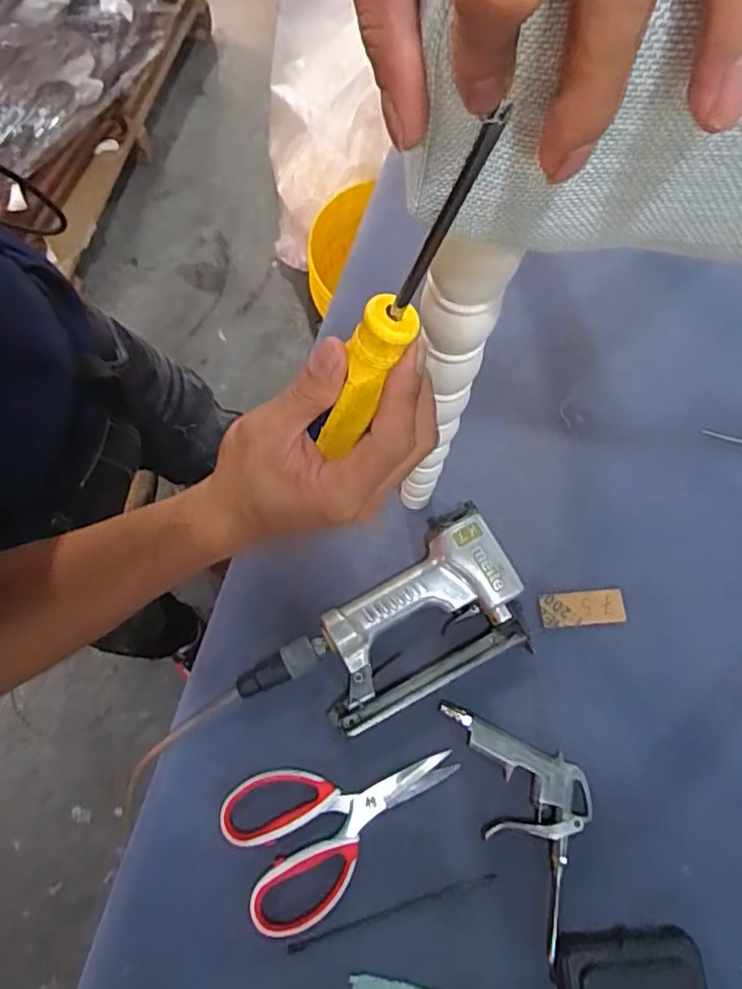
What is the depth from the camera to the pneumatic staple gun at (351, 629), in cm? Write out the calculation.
Edges: (242, 697), (510, 560)
Actual size parallel to the image plane ≈ 25.8 cm
Size in pixels = √((510 − 242)² + (697 − 560)²) = 301 px
Focal length ≈ 620 px
Depth = focal length × actual size ÷ size in pixels = 620 × 25.8 ÷ 301 = 53.1 cm
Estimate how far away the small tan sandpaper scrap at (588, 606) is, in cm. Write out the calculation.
Edges: (539, 613), (625, 606)
Actual size parallel to the image plane ≈ 7.8 cm
Size in pixels = √((625 − 539)² + (613 − 606)²) = 86 px
Depth = focal length × actual size ÷ size in pixels = 620 × 7.8 ÷ 86 = 56.2 cm
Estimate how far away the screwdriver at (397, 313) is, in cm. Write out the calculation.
Edges: (501, 105), (324, 457)
Actual size parallel to the image plane ≈ 16.6 cm
Size in pixels = √((501 − 324)² + (457 − 105)²) = 394 px
Depth = focal length × actual size ÷ size in pixels = 620 × 16.6 ÷ 394 = 26.1 cm
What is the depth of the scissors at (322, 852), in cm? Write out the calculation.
Edges: (448, 749), (278, 938)
Actual size parallel to the image plane ≈ 20.3 cm
Size in pixels = √((448 − 278)² + (938 − 749)²) = 254 px
Depth = focal length × actual size ÷ size in pixels = 620 × 20.3 ÷ 254 = 49.6 cm
